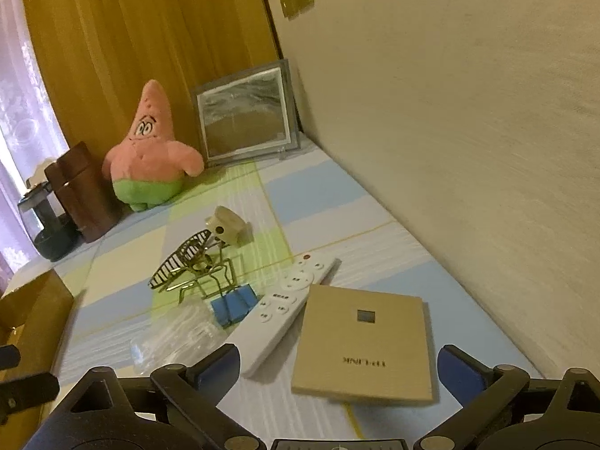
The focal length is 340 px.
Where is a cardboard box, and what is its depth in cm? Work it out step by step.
Position in the image: (363, 347)
Endpoints: (300, 338), (429, 354)
Span in pixels = sqrt((429 - 300)^2 + (354 - 338)^2) = 130 px
Real span ≈ 8.7 cm
Distance from the camera = focal length * real span / span in pixels = 340 * 8.7 / 130 = 22.8 cm
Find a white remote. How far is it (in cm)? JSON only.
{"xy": [256, 335], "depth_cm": 24.7}
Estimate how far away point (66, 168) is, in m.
0.465
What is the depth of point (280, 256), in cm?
35.0
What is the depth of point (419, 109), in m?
0.223
